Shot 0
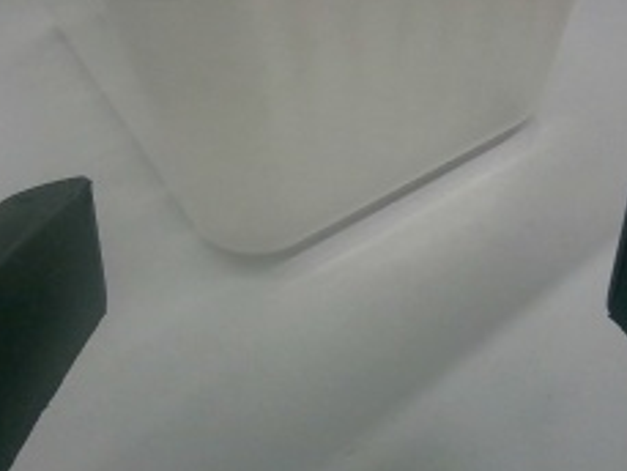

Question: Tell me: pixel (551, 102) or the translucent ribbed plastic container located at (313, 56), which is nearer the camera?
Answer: translucent ribbed plastic container located at (313, 56)

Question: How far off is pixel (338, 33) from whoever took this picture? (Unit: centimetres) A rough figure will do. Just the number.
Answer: 13

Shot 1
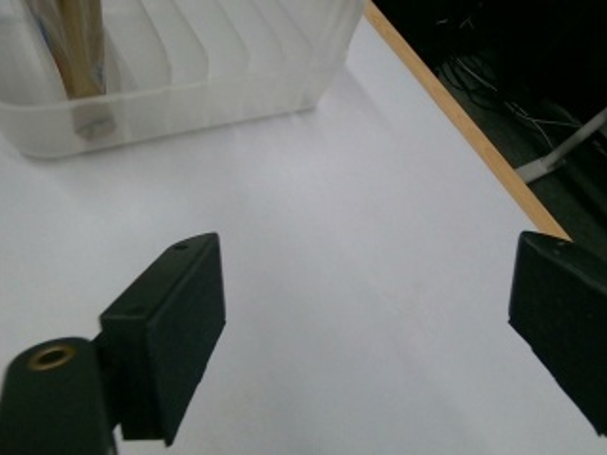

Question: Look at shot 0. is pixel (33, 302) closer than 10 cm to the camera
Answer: Yes

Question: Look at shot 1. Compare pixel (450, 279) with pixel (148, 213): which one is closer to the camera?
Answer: pixel (148, 213)

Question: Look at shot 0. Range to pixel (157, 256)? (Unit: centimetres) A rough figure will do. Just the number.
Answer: 19

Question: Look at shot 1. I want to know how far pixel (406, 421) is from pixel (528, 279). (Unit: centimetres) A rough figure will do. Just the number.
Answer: 18

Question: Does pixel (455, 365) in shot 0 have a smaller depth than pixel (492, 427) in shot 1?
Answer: Yes

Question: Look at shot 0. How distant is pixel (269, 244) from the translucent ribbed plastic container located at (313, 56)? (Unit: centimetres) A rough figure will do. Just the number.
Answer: 6

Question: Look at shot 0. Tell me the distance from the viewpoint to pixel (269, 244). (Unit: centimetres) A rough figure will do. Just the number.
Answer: 17

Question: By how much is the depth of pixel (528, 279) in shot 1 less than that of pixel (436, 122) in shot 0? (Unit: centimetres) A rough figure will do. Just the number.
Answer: 9

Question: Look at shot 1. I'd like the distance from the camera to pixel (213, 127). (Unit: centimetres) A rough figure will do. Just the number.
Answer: 30

